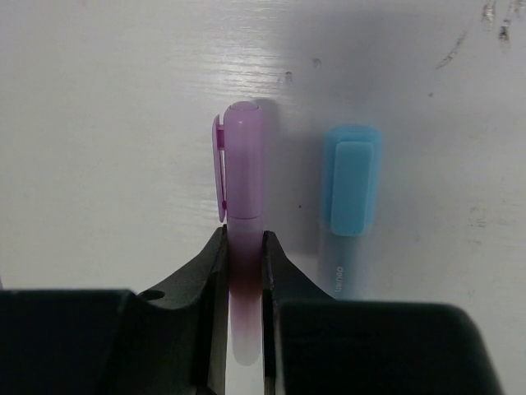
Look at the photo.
For lining up with the teal cap at pixel (x=353, y=147), which lateral direction is correct for the gripper?

right

The location of the pink pen at pixel (x=238, y=137): how do I move the teal cap at pixel (x=353, y=147) there, using the camera's left/right, up/down and forward/back? Give it in centimetres. Use signs: + is right and up and forward.

[-4.4, 0.1, -1.6]

